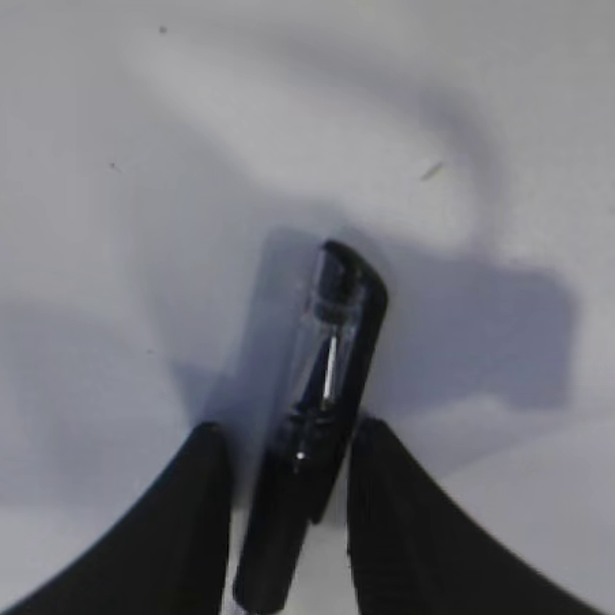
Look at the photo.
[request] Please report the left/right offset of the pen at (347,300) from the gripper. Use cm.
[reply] 1.0 right
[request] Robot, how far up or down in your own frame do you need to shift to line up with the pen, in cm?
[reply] 3.0 up
